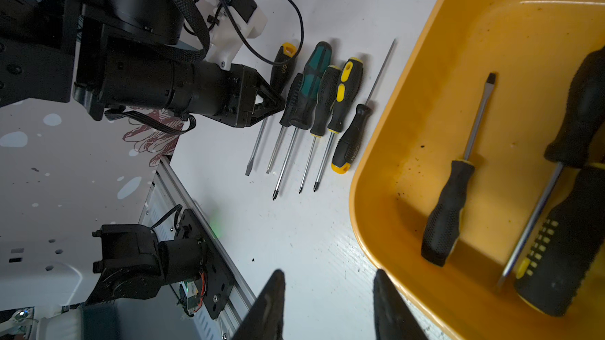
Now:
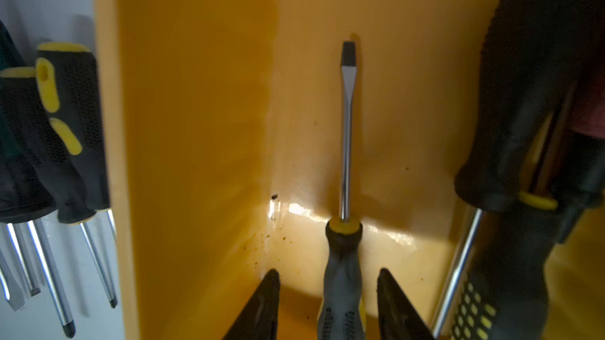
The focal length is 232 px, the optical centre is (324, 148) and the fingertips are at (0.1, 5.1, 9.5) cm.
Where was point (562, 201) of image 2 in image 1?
out of view
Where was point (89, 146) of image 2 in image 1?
[345, 99]
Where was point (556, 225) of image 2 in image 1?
out of view
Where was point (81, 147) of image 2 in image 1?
[342, 99]
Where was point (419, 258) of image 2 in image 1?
[511, 207]
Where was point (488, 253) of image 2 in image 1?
[563, 199]
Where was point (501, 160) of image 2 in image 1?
[571, 129]
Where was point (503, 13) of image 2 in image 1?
[584, 64]
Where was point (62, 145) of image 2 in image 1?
[335, 96]
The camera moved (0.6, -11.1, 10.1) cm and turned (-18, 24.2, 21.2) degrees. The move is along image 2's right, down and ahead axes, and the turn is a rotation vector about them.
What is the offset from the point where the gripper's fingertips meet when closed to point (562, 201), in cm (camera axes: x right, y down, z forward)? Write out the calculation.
Match in image 1: out of view, so can't triangulate
Depth by eye ~ 8.8 cm
Right of the camera = (x - centre x) * depth / focal length = (562 - 324) * 8.8 / 232 = 9.0 cm
Down from the camera = (y - centre y) * depth / focal length = (201 - 148) * 8.8 / 232 = 2.0 cm
Offset = (right, down, depth) - fingertips = (9.0, 2.0, 8.8) - (0.1, 5.1, 9.5) = (8.9, -3.1, -0.7) cm
If I closed now, would that point be between the fingertips? no
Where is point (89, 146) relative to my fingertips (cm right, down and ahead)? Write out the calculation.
Match in image 1: (345, 99)
Lens distortion: small
Without the rotation = (345, 99) rotated by (18, -24.2, -21.2) degrees = (201, 23)
Shift in y = 23 - 146 = -123 px
Pixels from centre = 23 - 148 = -125 px
Depth = (focal length * move down - pixels from centre * move ahead) / shift = (232 * (-11.1) - (-125) * 10.1) / (-123) = (-2575.2 - (-1262.5)) / (-123) = -1312.7 / (-123) = 10.7 cm
Right of the camera = (x - centre x) * depth / focal length = (89 - 324) * 10.7 / 232 = -10.8 cm
Down from the camera = (y - centre y) * depth / focal length = (146 - 148) * 10.7 / 232 = -0.1 cm
Offset = (right, down, depth) - fingertips = (-10.8, -0.1, 10.7) - (0.1, 5.1, 9.5) = (-10.9, -5.2, 1.2) cm
If I closed now, would that point be between the fingertips? no
